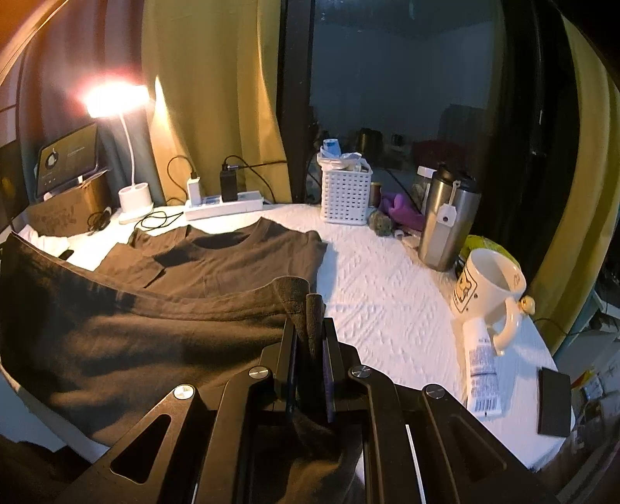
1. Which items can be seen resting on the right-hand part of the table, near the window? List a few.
Mug, metal tumbler, white tube, white basket
2. Range to the surface at 179,275 in centimeters?
33.8
3. please estimate depth for the white tabletop seen at 388,291
In centimeters, please.
33.0
4. Tell me the distance between the camera and the surface at 355,211. In centimeters, please.
47.2
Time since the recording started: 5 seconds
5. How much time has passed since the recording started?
5 seconds
6. For this image, is the camera closer to the surface at 374,290 or not, when compared with the surface at 332,180?
yes
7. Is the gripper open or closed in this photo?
Closed, or nearly closed
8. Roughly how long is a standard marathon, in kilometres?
About 42 kilometres
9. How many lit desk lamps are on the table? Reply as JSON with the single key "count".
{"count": 1}
